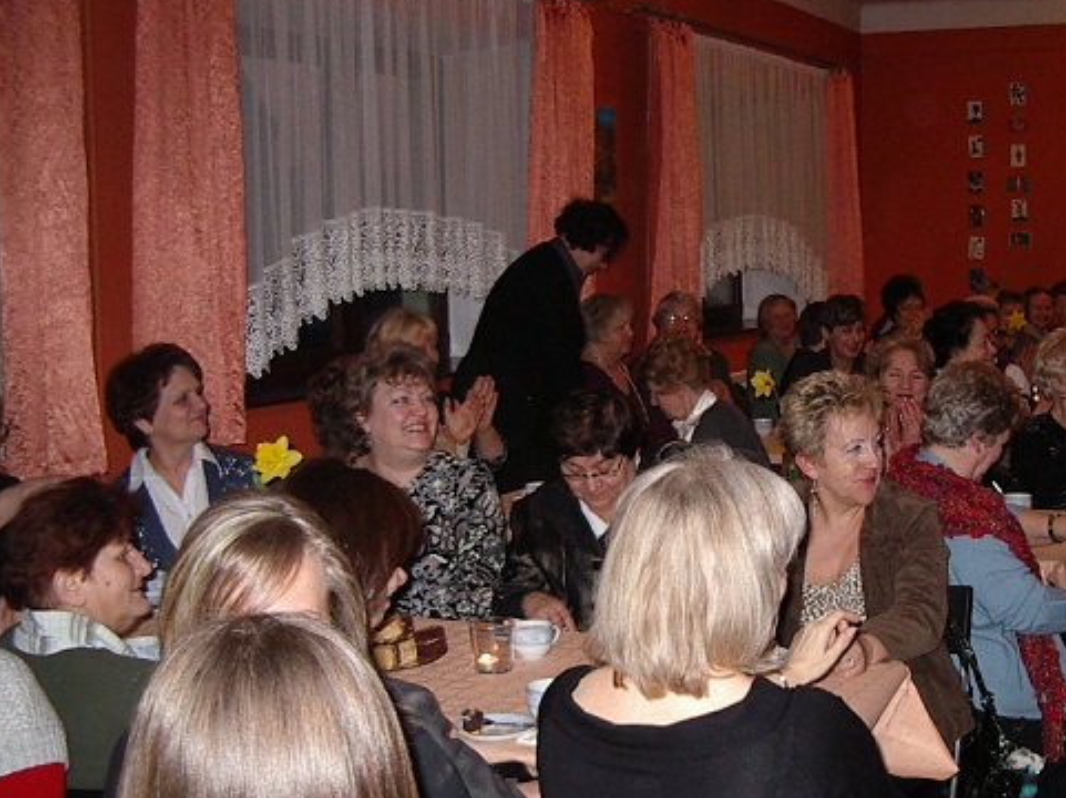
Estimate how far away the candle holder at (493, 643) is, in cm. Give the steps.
Opposite edges: (491, 619), (491, 674)
Physical size ≈ 10.1 cm
Size in pixels = 674 - 619 = 55 px
Focal length ≈ 1700 px
Depth = focal length · physical size / size in pixels = 1700 · 10.1 / 55 = 312.2 cm
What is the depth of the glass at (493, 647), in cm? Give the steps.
Opposite edges: (491, 619), (491, 674)
Physical size ≈ 10.1 cm
Size in pixels = 674 - 619 = 55 px
Depth = focal length · physical size / size in pixels = 1700 · 10.1 / 55 = 312.2 cm
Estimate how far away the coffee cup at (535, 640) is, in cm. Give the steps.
Opposite edges: (510, 635), (559, 635)
Physical size ≈ 9.2 cm
Size in pixels = 559 - 510 = 49 px
Depth = focal length · physical size / size in pixels = 1700 · 9.2 / 49 = 319.2 cm
